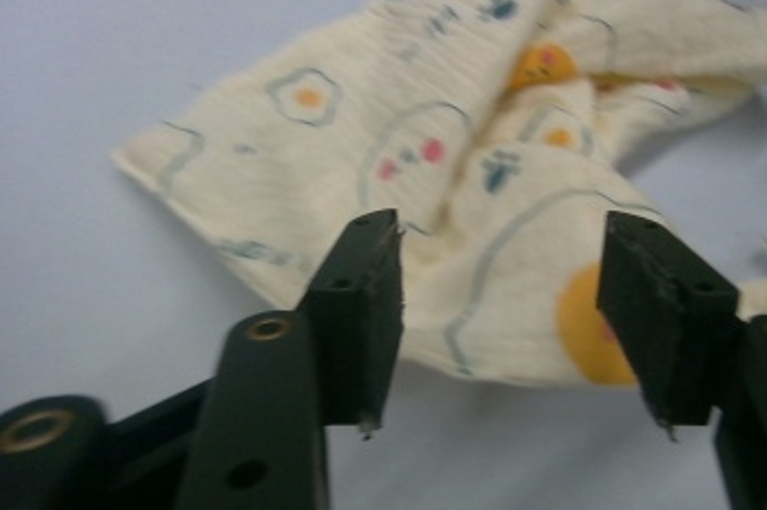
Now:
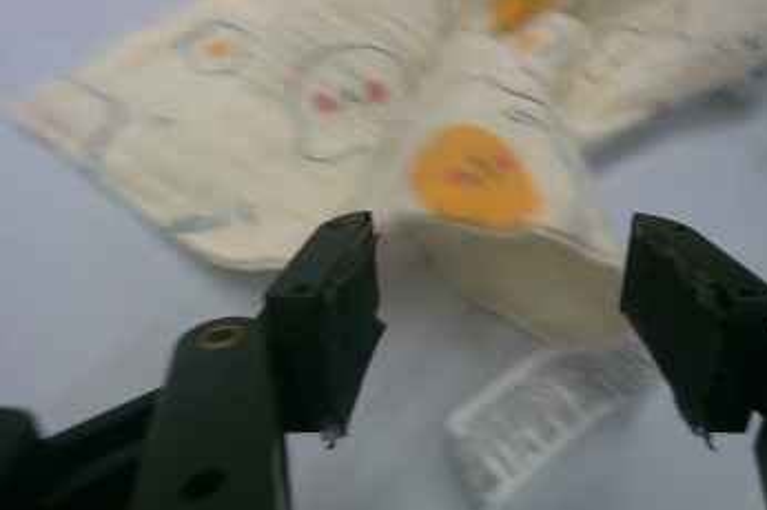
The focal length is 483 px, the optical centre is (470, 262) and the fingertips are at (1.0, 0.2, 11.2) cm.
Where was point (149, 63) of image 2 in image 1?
[237, 103]
